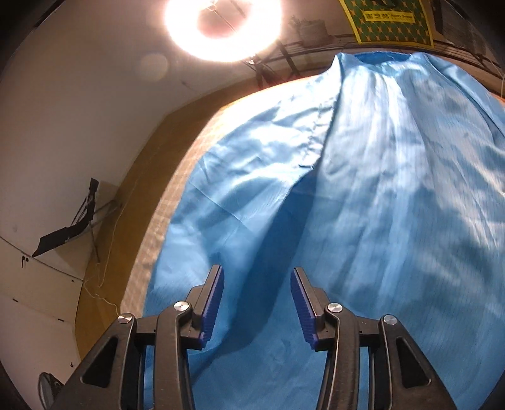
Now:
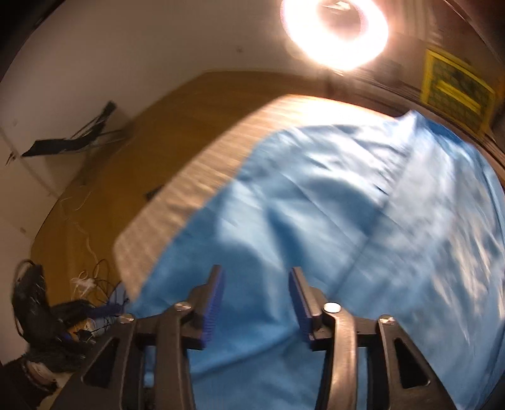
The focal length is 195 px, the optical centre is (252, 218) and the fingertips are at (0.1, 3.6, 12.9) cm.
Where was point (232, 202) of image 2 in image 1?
[167, 249]
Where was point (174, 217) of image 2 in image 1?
[147, 273]
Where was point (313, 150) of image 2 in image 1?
[234, 158]
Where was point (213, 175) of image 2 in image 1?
[166, 223]
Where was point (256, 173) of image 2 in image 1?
[185, 210]
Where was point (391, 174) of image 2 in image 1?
[318, 139]
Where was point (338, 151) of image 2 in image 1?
[258, 146]
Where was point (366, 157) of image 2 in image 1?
[287, 137]
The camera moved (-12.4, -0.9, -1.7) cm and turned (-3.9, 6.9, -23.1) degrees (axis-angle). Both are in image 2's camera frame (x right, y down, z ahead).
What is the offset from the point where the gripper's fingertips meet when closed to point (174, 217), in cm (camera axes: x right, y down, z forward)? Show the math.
In image 1: (147, 273)
Lens distortion: too large to triangulate
Depth ≈ 31.1 cm
Right of the camera ≈ -13.2 cm
Down from the camera ≈ -0.3 cm
Offset = (right, down, depth) - fingertips = (-13.2, -0.3, 31.1) - (0.1, 3.6, 12.9) = (-13.3, -3.9, 18.2) cm
Between the fingers? no
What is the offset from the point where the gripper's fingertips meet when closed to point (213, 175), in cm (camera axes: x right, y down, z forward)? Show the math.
In image 1: (166, 223)
Lens distortion: too large to triangulate
Depth ≈ 34.0 cm
Right of the camera ≈ -7.0 cm
Down from the camera ≈ -7.8 cm
Offset = (right, down, depth) - fingertips = (-7.0, -7.8, 34.0) - (0.1, 3.6, 12.9) = (-7.1, -11.4, 21.1) cm
Between the fingers? no
